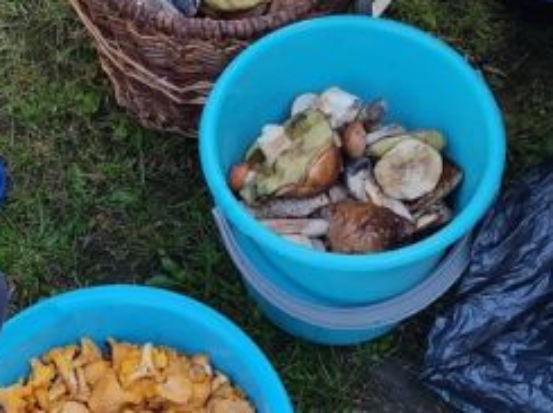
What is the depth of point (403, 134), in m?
1.63
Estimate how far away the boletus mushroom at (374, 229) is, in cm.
154.4
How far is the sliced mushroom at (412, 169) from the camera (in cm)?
158.8
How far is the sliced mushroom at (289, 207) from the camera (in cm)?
160.0
